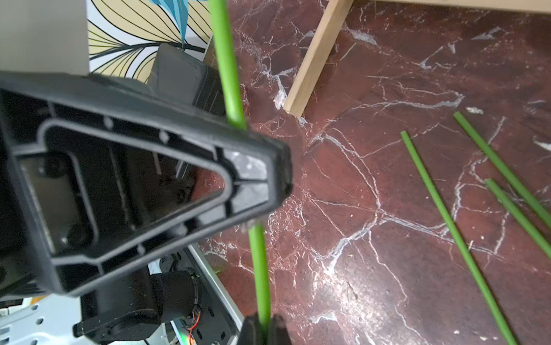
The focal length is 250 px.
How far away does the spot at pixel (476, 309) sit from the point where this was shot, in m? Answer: The camera is 0.193 m from the spot at pixel (476, 309).
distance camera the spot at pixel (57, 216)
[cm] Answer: It's roughly 7.7 cm from the lens.
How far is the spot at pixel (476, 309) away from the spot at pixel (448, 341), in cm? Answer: It comes to 3.1 cm.
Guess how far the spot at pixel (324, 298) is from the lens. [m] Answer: Close to 0.263 m.
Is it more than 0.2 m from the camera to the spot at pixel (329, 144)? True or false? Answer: true
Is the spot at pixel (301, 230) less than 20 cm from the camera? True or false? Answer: false
